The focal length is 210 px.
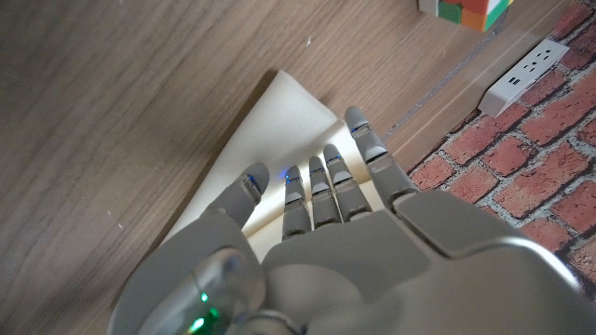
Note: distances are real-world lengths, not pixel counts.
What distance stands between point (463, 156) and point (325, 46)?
52.2 cm

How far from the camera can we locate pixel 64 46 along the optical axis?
0.289 feet

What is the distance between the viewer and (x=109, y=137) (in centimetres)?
12.0

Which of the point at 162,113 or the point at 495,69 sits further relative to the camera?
the point at 495,69

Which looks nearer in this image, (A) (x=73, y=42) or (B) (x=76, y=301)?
(A) (x=73, y=42)

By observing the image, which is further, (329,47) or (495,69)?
(495,69)

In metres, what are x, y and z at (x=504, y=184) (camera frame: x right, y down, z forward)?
(0.463, 0.024, 0.456)

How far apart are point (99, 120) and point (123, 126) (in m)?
0.010

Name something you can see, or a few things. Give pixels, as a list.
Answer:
- cream sheet [278, 121]

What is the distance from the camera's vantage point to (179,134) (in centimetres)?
14.1

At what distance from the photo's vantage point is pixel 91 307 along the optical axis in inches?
8.35

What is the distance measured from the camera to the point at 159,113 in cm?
12.6

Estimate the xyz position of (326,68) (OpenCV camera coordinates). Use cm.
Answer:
(2.7, -8.0, 17.2)

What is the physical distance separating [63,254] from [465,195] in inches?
25.77

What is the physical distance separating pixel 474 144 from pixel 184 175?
625 millimetres

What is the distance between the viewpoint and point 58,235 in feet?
0.464

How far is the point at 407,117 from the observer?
325mm

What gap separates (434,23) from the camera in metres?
0.207
